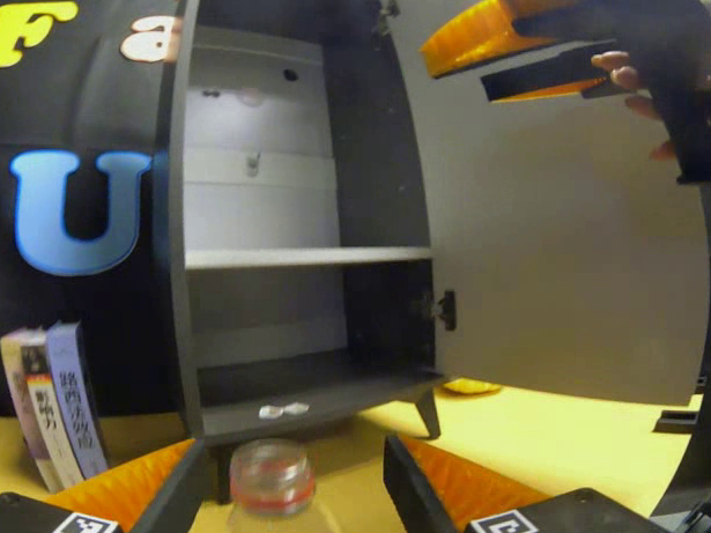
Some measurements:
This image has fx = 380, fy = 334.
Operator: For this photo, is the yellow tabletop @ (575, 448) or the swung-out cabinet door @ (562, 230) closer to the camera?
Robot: the swung-out cabinet door
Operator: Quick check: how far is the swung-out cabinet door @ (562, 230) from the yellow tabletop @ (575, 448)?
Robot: 14.8 inches
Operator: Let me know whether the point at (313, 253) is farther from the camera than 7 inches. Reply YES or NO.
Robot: YES
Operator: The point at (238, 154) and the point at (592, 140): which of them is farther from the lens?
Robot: the point at (238, 154)
